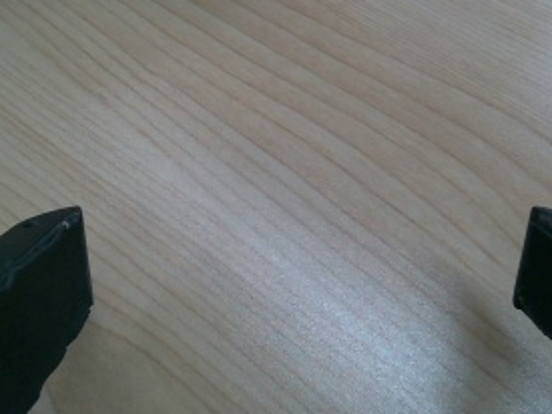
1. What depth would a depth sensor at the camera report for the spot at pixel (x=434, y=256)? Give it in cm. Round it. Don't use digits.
Twelve centimetres.
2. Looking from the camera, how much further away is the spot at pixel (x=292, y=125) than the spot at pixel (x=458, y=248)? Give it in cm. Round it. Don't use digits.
Two centimetres.
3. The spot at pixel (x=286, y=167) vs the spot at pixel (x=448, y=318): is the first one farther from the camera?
Yes.
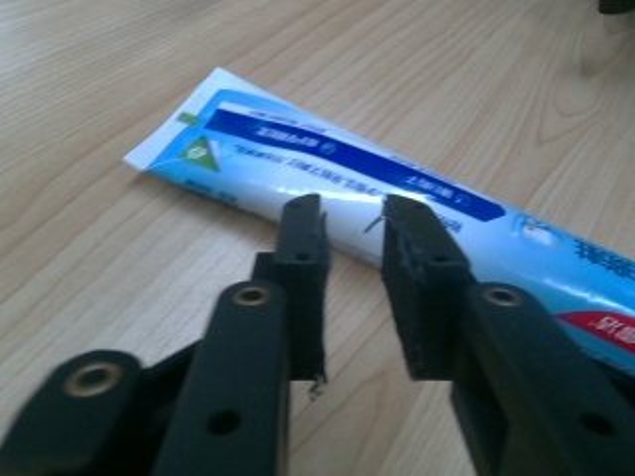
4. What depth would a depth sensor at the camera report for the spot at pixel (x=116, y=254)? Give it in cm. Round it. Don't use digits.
Fourteen centimetres.
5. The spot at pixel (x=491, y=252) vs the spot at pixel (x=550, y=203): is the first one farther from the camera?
No.
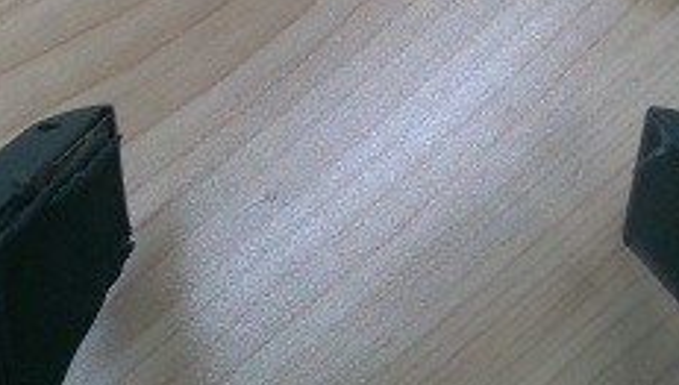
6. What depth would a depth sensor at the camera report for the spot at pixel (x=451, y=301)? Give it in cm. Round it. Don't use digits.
Eleven centimetres.
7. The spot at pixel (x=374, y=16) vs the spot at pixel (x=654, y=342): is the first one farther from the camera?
Yes.
